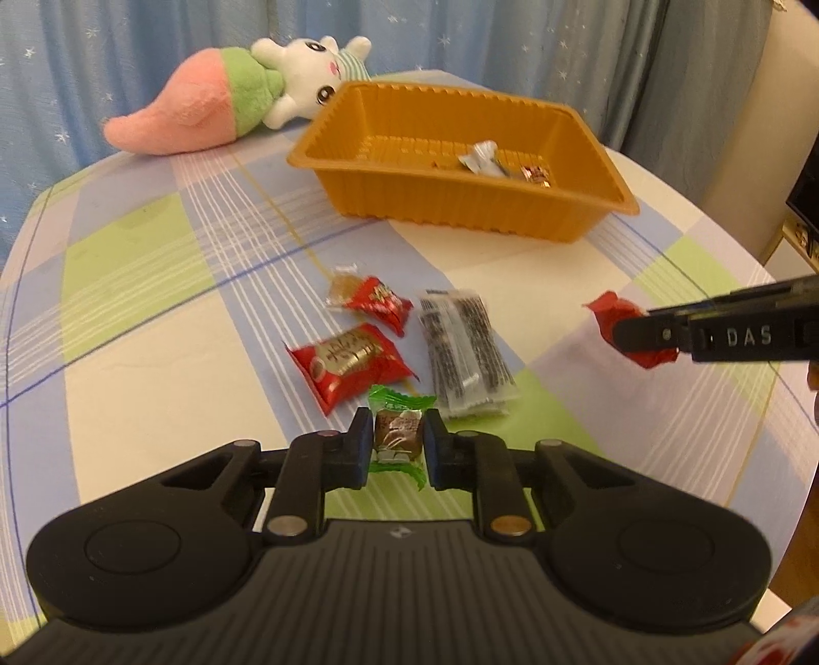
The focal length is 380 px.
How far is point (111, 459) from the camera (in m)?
0.18
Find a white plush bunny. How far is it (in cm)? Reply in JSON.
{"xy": [314, 68], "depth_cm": 39.8}
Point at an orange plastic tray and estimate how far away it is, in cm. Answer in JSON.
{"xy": [382, 149], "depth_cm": 39.6}
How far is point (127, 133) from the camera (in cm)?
35.9
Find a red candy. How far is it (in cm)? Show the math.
Location: (342, 366)
Opposite edges: (307, 382), (391, 343)
Size in pixels = √((391 − 307)² + (382 − 343)²) = 93 px
Real size ≈ 5.2 cm
Depth = focal length × real size ÷ size in pixels = 380 × 5.2 ÷ 93 = 21.2 cm
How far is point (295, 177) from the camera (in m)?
0.36
